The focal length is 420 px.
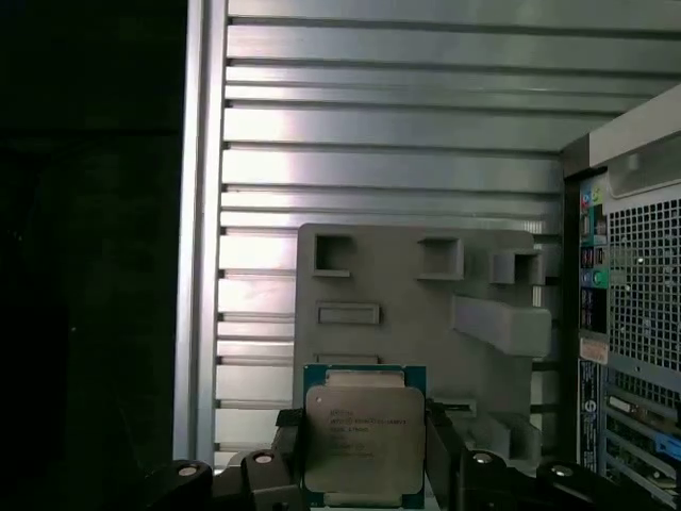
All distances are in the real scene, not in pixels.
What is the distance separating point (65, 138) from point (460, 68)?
1.217 meters

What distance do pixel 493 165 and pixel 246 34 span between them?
0.755 ft

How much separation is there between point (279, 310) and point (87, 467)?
3.893ft

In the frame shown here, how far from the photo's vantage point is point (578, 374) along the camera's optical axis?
0.343m

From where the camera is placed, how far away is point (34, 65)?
1185 millimetres

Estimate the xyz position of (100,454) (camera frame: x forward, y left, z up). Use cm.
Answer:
(117.0, 66.6, -54.4)

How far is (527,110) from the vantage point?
347 millimetres

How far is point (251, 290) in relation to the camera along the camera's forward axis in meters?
0.341

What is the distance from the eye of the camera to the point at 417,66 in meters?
0.347

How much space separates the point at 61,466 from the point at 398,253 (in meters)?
1.307

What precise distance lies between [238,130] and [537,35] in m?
0.260

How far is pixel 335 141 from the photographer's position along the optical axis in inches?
13.55

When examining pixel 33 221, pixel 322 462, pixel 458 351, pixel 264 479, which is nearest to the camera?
pixel 264 479

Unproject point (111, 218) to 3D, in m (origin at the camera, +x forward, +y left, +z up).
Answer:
(1.180, 0.639, 0.116)

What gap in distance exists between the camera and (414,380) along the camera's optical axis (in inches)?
6.37

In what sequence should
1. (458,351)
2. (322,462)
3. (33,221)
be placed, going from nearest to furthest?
(322,462)
(458,351)
(33,221)

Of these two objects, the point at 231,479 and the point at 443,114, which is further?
the point at 443,114

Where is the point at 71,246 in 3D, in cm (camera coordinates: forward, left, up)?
(117.6, 74.9, 3.8)

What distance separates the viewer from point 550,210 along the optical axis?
0.351m

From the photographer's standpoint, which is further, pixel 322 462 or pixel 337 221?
pixel 337 221

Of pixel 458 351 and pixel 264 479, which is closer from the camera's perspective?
pixel 264 479

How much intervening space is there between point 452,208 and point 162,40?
1188mm

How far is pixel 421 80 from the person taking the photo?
1.136 feet
